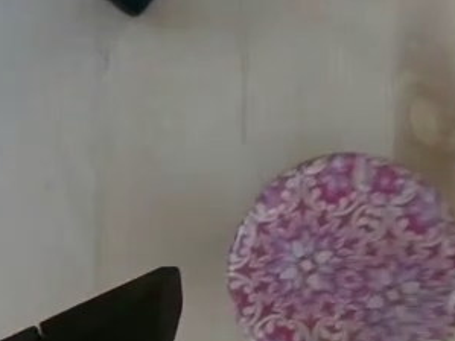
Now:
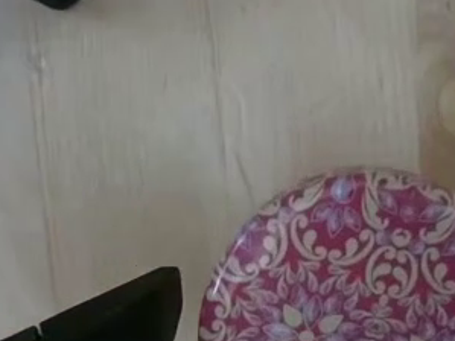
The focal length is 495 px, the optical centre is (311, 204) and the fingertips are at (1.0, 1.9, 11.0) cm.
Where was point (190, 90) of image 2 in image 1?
[223, 90]
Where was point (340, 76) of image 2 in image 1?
[337, 90]
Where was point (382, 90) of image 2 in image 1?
[369, 102]
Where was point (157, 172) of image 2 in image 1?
[194, 158]
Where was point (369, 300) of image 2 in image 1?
[352, 241]
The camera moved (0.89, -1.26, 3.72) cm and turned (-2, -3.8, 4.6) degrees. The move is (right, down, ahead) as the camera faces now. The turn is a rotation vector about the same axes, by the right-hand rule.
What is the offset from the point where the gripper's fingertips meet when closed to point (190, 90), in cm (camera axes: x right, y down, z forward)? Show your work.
Match in image 1: (223, 90)
Lens distortion: small
Corrected for the turn = (223, 90) rotated by (2, 3.8, -4.6) degrees = (246, 79)
Disparity in x = 246 - 190 = 56 px
Pixels from centre = 246 - 311 = -65 px
Depth = (focal length · move right - pixels from centre · move ahead) / disparity = (495 · 0.89 - (-65) · 3.72) / 56 = (440.55 - (-241.8)) / 56 = 682.35 / 56 = 12.2 cm
Right of the camera = (x - centre x) · depth / focal length = (190 - 311) · 12.2 / 495 = -3.0 cm
Down from the camera = (y - centre y) · depth / focal length = (90 - 204) · 12.2 / 495 = -2.8 cm
From the fingertips = (right, down, depth) - fingertips = (-3.0, -2.8, 12.2) - (1.0, 1.9, 11.0) = (-4.0, -4.7, 1.2) cm
Would closing now pinch that exact spot? no
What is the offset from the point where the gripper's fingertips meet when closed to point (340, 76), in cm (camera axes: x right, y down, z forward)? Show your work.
Match in image 1: (337, 90)
Lens distortion: small
Corrected for the turn = (337, 90) rotated by (2, 3.8, -4.6) degrees = (360, 68)
Disparity in x = 360 - 340 = 20 px
Pixels from centre = 360 - 311 = 49 px
Depth = (focal length · move right - pixels from centre · move ahead) / disparity = (495 · 0.89 - 49 · 3.72) / 20 = (440.55 - 182.28) / 20 = 258.27 / 20 = 12.9 cm
Right of the camera = (x - centre x) · depth / focal length = (340 - 311) · 12.9 / 495 = 0.8 cm
Down from the camera = (y - centre y) · depth / focal length = (76 - 204) · 12.9 / 495 = -3.3 cm
From the fingertips = (right, down, depth) - fingertips = (0.8, -3.3, 12.9) - (1.0, 1.9, 11.0) = (-0.2, -5.2, 1.9) cm
Would closing now pinch that exact spot? no
